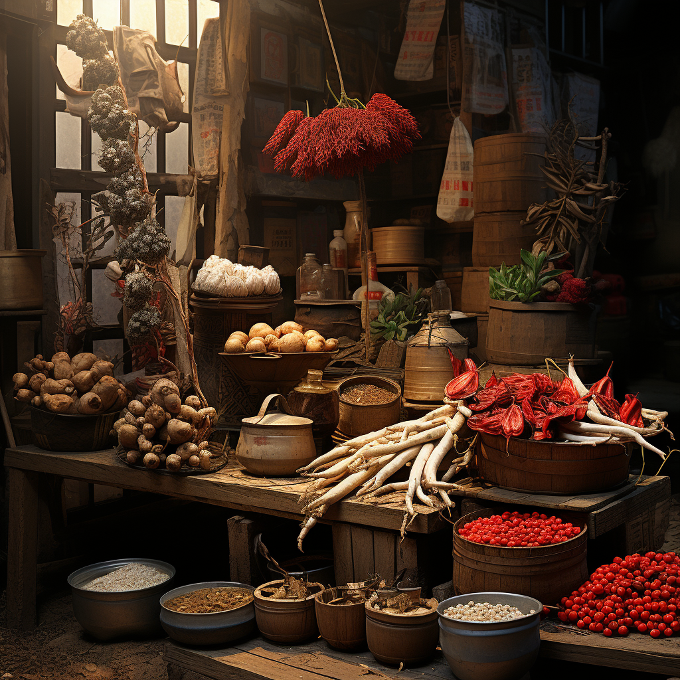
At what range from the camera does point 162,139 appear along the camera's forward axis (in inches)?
195

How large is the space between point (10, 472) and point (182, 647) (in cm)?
153

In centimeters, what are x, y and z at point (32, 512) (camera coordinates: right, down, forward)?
(-151, 85, 364)

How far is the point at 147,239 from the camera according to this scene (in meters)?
3.28

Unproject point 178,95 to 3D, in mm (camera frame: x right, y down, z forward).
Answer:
(-1064, -1605, 4863)

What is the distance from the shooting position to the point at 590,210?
4.77 m

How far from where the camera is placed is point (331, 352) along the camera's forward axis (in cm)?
340

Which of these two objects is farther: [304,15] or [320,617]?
[304,15]

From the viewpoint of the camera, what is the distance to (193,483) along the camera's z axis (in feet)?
9.94

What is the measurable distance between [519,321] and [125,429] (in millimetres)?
2423

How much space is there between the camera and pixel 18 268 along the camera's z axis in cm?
388

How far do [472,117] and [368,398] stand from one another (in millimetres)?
3579

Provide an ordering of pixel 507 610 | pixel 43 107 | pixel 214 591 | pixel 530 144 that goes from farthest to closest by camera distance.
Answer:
pixel 530 144 > pixel 43 107 > pixel 214 591 > pixel 507 610

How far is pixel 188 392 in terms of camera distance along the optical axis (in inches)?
144

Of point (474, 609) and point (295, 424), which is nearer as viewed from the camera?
point (474, 609)

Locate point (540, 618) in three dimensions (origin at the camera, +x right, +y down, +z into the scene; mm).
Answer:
(635, 880, 2336)

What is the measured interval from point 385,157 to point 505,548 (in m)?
2.15

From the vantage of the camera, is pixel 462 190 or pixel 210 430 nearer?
pixel 210 430

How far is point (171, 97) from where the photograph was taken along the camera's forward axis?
483cm

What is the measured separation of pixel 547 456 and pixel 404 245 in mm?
3610

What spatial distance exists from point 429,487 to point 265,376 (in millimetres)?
1001

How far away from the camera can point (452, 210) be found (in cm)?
585

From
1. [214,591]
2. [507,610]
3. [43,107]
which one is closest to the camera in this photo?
[507,610]
